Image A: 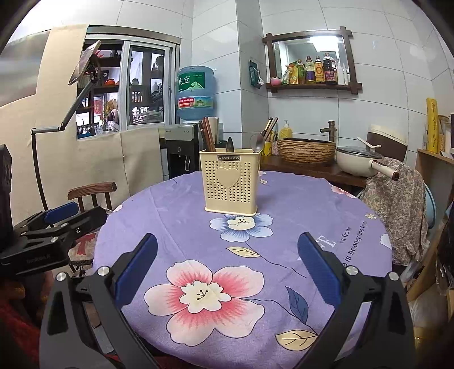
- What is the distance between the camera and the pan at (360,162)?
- About 0.656 m from the camera.
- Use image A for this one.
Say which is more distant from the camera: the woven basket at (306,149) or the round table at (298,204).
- Probably the woven basket.
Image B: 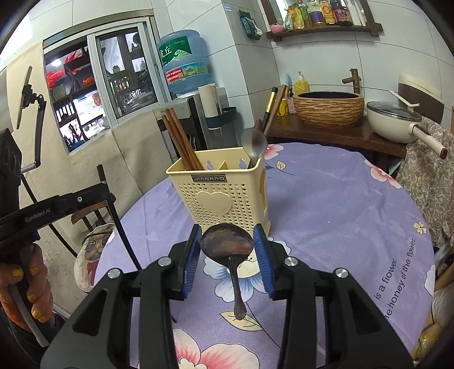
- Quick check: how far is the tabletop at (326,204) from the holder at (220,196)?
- Approximately 0.228 m.
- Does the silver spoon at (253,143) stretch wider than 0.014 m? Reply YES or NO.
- YES.
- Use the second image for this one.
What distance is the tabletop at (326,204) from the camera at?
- 0.316 m, roughly.
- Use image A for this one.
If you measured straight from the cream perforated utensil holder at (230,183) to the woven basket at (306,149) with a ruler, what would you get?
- I get 0.655 m.
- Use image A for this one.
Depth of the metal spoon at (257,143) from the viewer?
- Approximately 0.401 m.
